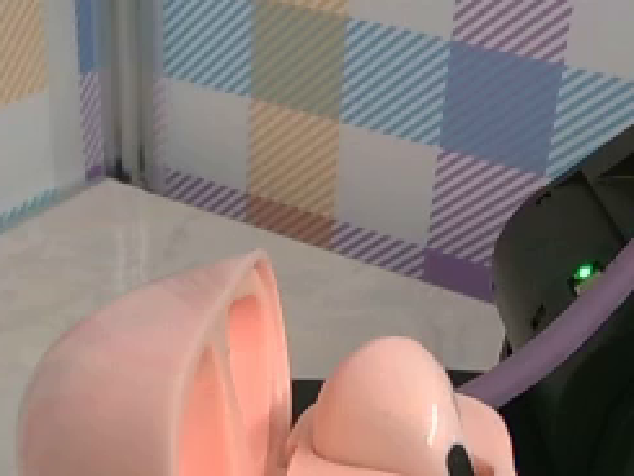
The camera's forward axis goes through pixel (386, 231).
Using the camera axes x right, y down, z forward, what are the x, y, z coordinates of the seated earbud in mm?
(0, 15, 85)
